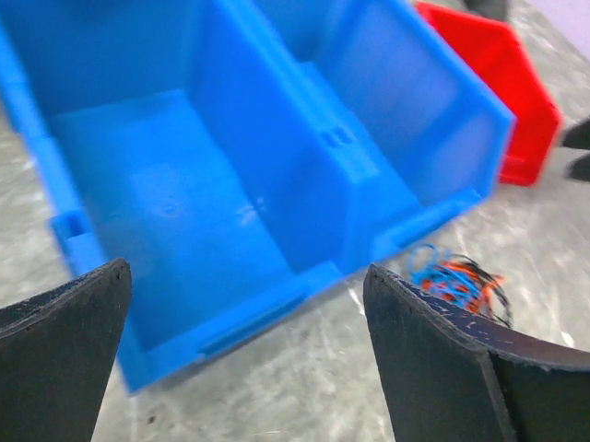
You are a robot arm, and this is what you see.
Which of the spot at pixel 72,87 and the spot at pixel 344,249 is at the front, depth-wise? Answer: the spot at pixel 344,249
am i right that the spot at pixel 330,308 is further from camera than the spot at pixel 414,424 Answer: yes
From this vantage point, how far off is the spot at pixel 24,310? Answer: 8.8cm
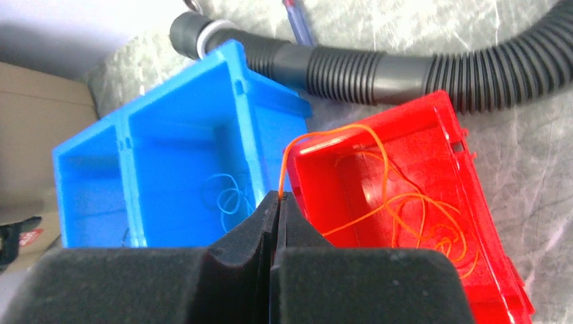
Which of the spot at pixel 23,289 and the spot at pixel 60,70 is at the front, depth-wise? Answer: the spot at pixel 23,289
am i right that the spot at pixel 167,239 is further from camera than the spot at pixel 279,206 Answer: yes
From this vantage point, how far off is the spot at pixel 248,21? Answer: 34.4cm
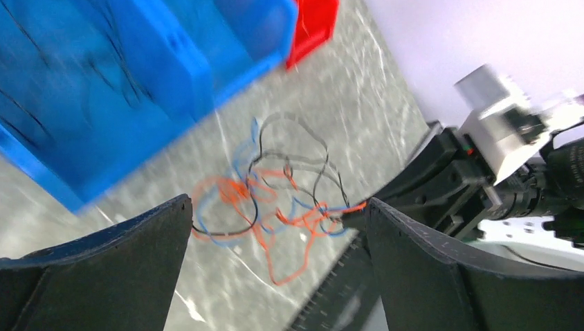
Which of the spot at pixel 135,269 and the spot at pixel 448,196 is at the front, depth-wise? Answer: the spot at pixel 135,269
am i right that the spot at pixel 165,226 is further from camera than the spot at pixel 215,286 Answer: no
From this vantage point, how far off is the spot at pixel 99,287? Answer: 7.6cm
